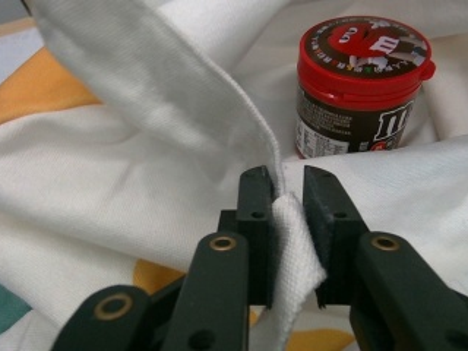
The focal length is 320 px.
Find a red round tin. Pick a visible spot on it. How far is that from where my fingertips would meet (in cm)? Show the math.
Where the fingertips would meet: at (280, 196), depth ≈ 11.4 cm
Red round tin: at (366, 65), depth ≈ 14.5 cm
Ahead = object depth − fingertip depth = 14.5 − 11.4 = 3.1 cm
Right of the fingertips ≈ 4.2 cm
Down from the fingertips ≈ -5.8 cm
Straight-line distance = √(ahead² + right² + down²) = √(3.1² + 4.2² + (-5.8)²) = 7.8 cm
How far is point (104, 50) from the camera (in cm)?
9.4
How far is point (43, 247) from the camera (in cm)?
12.6
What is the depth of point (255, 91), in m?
0.24
